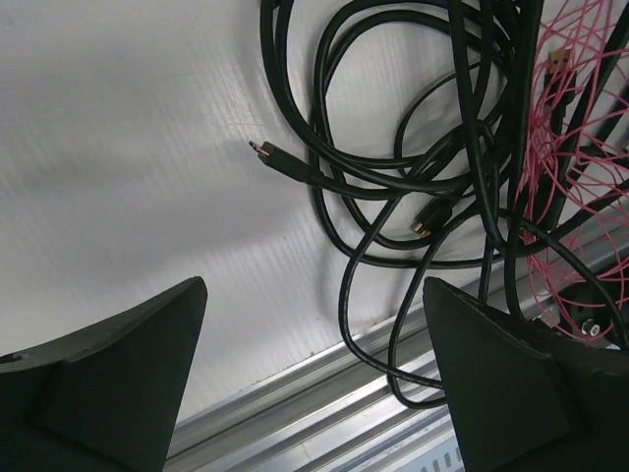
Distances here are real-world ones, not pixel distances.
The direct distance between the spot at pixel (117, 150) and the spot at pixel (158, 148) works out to 0.018 meters.
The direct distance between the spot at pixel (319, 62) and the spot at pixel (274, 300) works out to 0.130 meters.
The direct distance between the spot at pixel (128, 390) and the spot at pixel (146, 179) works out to 0.121 meters.
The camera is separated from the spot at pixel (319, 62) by 0.185 meters.
